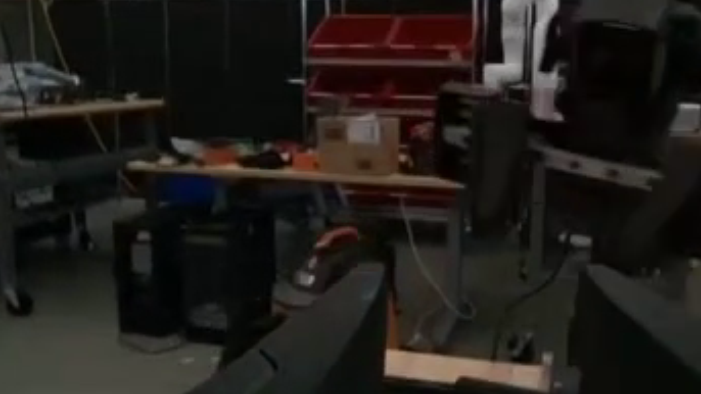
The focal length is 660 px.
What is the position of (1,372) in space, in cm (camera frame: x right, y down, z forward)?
(-138.6, 70.2, 282.7)

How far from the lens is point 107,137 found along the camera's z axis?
4162 millimetres

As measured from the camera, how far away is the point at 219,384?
0.069 metres

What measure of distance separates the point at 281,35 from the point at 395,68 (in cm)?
94.4

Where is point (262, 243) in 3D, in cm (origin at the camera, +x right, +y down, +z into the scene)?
(-40.3, 22.0, 320.2)

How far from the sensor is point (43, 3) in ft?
16.884

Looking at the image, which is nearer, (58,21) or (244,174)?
(244,174)

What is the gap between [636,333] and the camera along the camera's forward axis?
7.9cm

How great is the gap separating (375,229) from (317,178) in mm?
362

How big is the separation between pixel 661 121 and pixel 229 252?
110.02 inches

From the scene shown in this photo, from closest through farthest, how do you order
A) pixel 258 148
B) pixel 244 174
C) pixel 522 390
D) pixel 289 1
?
pixel 522 390, pixel 244 174, pixel 258 148, pixel 289 1

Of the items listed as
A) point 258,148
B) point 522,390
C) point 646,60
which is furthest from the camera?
point 258,148

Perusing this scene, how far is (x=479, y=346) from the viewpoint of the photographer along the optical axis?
2816 mm

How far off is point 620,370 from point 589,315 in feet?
0.041

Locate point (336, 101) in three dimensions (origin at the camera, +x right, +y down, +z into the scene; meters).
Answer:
(-0.084, -0.648, 4.488)

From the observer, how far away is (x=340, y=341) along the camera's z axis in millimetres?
77

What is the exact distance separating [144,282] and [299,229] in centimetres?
85.6

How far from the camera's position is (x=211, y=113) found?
4912mm

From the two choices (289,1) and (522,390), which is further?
(289,1)

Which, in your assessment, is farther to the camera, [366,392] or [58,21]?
[58,21]

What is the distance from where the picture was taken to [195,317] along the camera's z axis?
312.3cm

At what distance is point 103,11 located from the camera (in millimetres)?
5056

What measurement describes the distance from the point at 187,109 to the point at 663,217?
486.8cm
